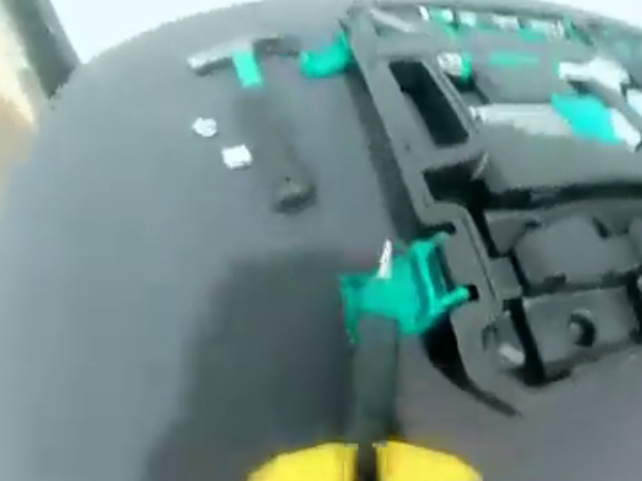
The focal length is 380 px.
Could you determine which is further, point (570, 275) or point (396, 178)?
point (396, 178)

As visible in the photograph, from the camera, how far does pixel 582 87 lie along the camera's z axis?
0.755 ft

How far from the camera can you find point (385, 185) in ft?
0.75

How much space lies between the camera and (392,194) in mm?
224

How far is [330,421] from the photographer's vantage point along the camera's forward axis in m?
0.16

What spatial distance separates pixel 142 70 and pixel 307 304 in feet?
1.21

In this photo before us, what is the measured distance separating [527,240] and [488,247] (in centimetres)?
2.7

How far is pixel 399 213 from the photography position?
0.707ft

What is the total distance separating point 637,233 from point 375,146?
0.18 meters

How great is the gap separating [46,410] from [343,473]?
19.8 centimetres

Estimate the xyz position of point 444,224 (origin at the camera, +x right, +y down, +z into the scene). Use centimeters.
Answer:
(5.5, -0.8, 16.3)

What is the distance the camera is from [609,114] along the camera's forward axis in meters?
0.21

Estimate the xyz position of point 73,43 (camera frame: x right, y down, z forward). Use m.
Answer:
(-0.413, -0.334, 0.458)

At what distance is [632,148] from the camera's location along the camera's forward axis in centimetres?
18.7

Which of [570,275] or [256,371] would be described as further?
[256,371]

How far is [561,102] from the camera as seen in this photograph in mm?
217

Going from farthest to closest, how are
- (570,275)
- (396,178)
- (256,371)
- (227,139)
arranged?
1. (227,139)
2. (396,178)
3. (256,371)
4. (570,275)

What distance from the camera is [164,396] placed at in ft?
0.55

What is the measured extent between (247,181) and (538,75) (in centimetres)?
23.3

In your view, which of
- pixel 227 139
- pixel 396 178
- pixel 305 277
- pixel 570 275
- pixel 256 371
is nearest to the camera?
pixel 570 275

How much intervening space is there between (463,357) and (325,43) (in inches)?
13.14

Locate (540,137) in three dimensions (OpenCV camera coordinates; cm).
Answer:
(13.2, -6.6, 19.5)

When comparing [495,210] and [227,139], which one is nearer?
[495,210]
